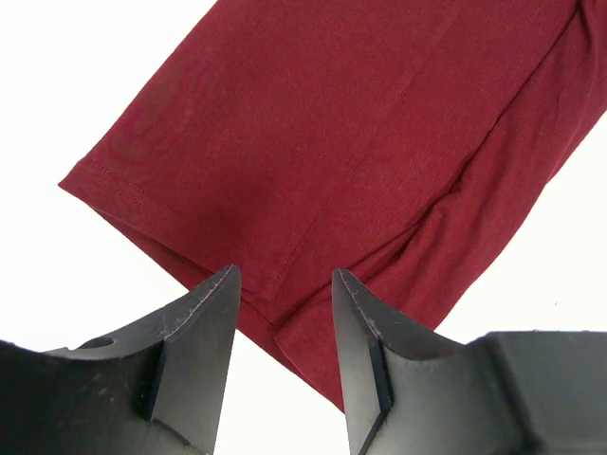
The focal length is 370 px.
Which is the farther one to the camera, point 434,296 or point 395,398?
point 434,296

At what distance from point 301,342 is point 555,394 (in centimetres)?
23.0

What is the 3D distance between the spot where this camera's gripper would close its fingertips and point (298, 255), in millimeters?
100

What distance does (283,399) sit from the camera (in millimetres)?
264

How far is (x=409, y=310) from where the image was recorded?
0.267m

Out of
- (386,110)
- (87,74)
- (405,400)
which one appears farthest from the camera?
(386,110)

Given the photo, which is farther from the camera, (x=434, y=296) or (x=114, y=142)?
(x=434, y=296)

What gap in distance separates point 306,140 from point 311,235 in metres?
0.062

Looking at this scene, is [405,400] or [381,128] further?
[381,128]

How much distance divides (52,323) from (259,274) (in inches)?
4.95

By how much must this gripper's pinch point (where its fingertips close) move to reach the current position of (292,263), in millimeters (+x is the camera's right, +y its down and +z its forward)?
(1, 4, 100)

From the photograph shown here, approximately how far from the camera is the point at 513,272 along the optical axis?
30.1 cm

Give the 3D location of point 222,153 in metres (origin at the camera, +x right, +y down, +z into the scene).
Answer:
(-0.047, -0.049, 0.226)

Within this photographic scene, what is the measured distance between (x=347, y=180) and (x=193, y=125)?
0.104 metres

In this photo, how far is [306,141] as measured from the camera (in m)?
0.238

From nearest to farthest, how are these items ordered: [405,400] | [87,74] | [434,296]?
1. [405,400]
2. [87,74]
3. [434,296]

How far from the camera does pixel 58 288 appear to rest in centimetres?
21.5

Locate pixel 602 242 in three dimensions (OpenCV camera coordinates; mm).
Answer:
(267, 8, 322)

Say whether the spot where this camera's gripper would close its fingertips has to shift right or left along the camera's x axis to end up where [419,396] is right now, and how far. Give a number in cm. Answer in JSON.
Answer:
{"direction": "right", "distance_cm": 2.2}

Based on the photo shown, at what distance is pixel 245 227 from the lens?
0.777ft

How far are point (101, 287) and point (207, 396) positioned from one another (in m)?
0.151

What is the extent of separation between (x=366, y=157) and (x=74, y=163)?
17.8 centimetres

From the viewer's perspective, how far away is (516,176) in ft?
0.879

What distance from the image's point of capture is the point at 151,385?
0.213 ft

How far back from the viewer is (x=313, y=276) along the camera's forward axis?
254 millimetres

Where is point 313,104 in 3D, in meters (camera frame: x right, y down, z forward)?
(0.009, -0.082, 0.235)

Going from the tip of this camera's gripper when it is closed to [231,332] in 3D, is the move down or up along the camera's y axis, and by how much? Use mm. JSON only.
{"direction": "down", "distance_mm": 20}
